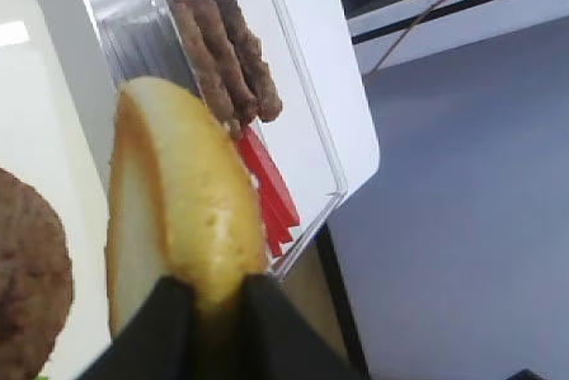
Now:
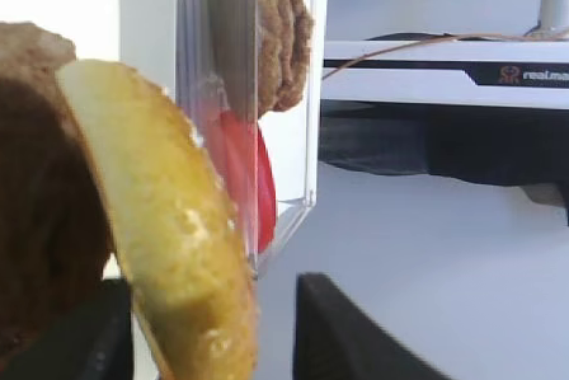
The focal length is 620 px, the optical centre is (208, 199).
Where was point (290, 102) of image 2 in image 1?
[270, 112]
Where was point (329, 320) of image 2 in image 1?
on the gripper
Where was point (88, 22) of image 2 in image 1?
[37, 120]
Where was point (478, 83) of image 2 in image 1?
out of view
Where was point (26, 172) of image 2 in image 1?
out of view
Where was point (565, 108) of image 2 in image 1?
out of view
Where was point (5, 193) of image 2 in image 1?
out of view
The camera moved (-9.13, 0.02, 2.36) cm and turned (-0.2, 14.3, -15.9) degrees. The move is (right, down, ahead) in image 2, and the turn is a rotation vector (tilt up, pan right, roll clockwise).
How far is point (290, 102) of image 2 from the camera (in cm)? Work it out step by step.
In image 1: (270, 112)
Lens distortion: small
Without the rotation = (270, 112) rotated by (0.2, -14.3, 15.9) degrees = (138, 109)
Shift in x = 138 − 290 = -152 px
Pixels from centre = 138 − 208 = -70 px
Depth = (focal length × move right − pixels from centre × move ahead) ÷ shift = (620 × (-9.13) − (-70) × 2.36) ÷ (-152) = (-5660.6 − (-165.2)) ÷ (-152) = -5495.4 ÷ (-152) = 36.2 cm
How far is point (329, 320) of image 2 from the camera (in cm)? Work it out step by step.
In image 1: it moves with the camera, so can't triangulate
Depth ≈ 9.7 cm
